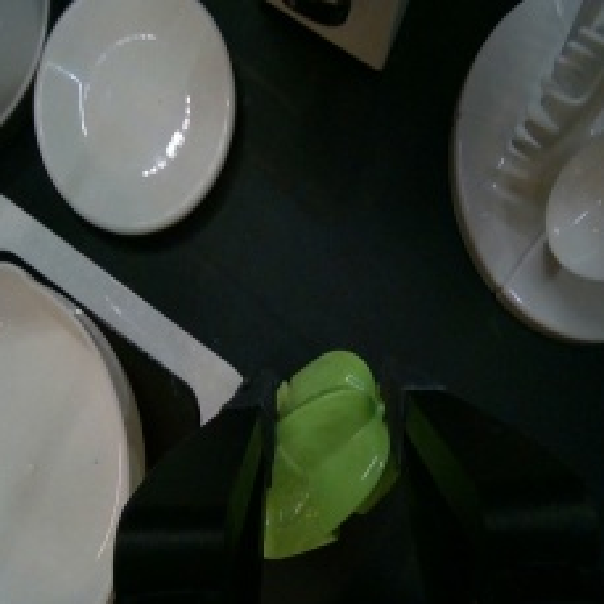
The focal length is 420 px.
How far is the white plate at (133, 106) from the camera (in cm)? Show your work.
True size ≈ 10.1 cm
Opposite edges: (35, 117), (233, 117)
Apparent size = 233 - 35 = 198 px
Depth = focal length × true size / apparent size = 420 × 10.1 / 198 = 21.4 cm
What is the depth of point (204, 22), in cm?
20.7
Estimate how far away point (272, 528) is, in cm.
13.8
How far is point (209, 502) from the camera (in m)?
0.07
